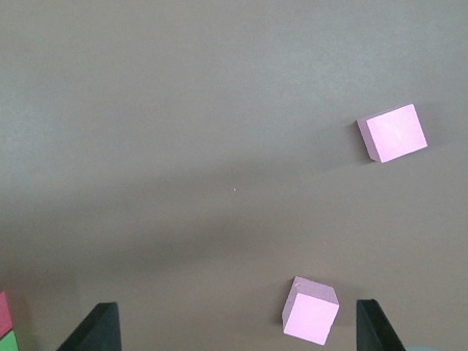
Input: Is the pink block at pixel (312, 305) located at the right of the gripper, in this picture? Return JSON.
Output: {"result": true}
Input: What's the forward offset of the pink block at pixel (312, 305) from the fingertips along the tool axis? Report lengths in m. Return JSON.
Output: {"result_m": 0.355}
